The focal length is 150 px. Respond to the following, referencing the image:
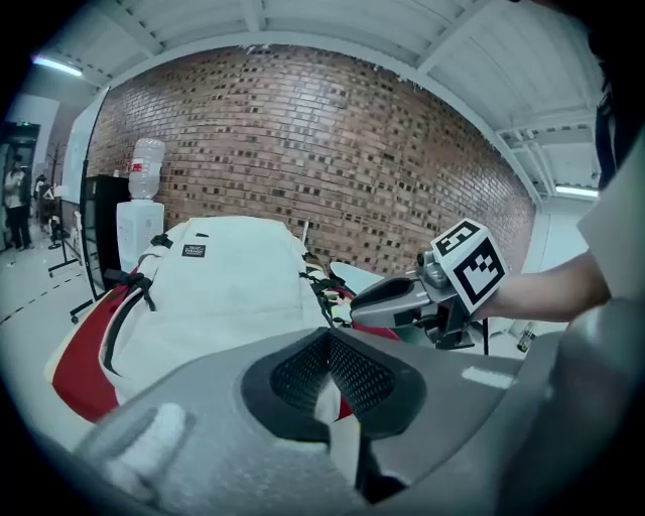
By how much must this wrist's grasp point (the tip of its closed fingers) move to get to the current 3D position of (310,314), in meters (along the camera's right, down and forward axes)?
(-0.029, 0.035, 0.101)

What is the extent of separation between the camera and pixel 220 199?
0.962 meters

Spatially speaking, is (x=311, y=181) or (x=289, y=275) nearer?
(x=289, y=275)

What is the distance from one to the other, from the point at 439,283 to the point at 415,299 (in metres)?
0.034

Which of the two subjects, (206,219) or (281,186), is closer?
(206,219)

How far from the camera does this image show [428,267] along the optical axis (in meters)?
0.172

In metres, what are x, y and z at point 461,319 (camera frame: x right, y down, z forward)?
(0.158, 0.077, 0.134)

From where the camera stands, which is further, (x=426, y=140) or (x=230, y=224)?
(x=426, y=140)

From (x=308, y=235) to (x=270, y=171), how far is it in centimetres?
53.3

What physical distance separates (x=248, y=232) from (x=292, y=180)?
811mm

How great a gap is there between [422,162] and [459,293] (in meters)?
1.409

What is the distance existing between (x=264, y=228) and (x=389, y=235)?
3.492ft

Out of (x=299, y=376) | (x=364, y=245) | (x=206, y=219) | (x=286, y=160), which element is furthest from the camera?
(x=364, y=245)

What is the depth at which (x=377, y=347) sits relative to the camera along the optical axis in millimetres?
73

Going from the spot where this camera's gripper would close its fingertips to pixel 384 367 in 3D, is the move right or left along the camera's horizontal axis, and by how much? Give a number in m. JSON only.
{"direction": "right", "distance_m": 0.018}

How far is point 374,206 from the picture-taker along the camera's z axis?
1103 millimetres

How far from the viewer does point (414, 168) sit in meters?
1.050

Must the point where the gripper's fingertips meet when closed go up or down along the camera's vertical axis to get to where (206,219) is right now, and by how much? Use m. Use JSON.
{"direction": "up", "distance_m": 0.144}

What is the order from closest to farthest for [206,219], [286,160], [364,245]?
[206,219] → [286,160] → [364,245]

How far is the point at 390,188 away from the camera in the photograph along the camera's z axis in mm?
1078

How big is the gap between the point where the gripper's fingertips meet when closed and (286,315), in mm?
114

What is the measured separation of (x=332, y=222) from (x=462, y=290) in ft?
3.377

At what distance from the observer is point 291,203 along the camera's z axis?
103.6cm

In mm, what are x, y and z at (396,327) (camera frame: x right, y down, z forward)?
(89, 91, 169)

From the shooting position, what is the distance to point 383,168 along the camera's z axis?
40.57 inches

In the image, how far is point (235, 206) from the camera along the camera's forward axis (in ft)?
3.259

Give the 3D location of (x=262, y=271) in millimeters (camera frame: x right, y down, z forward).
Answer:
(-110, 31, 256)
